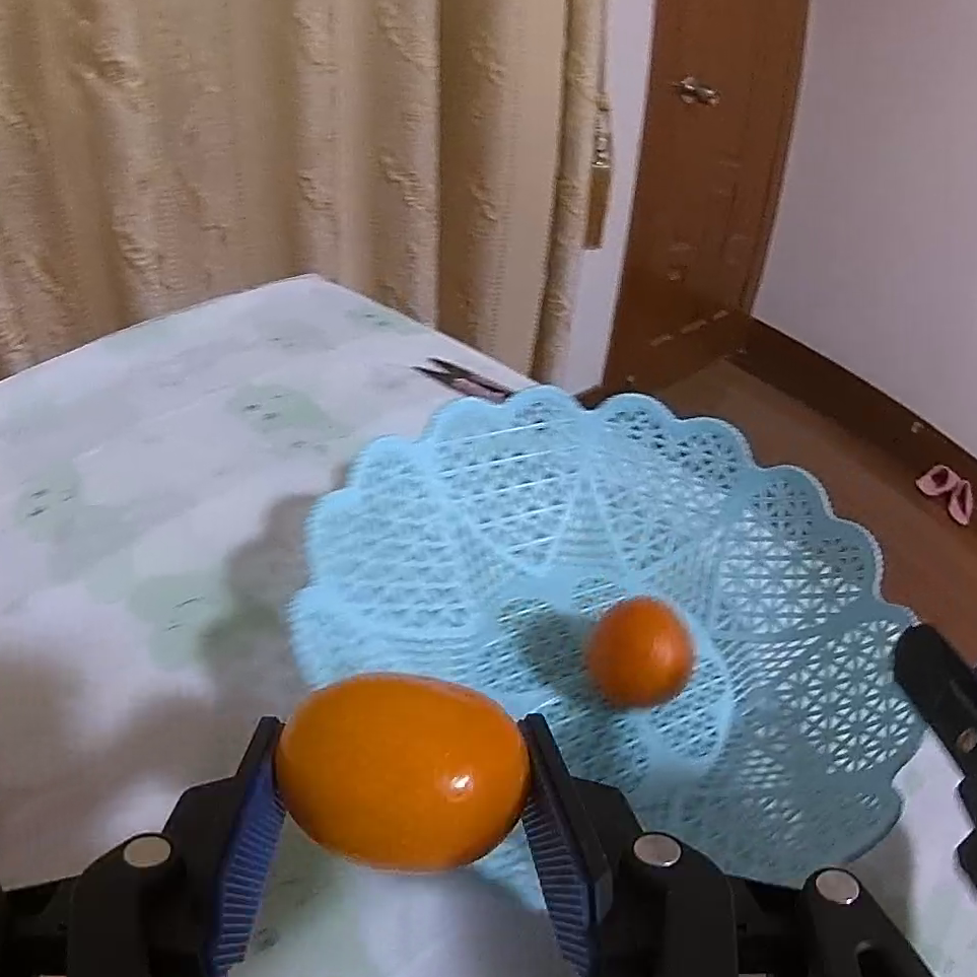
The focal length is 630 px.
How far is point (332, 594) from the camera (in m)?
0.19
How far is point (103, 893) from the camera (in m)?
0.06
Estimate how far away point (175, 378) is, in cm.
37.0
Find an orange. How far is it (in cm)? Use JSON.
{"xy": [410, 774], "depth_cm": 9.3}
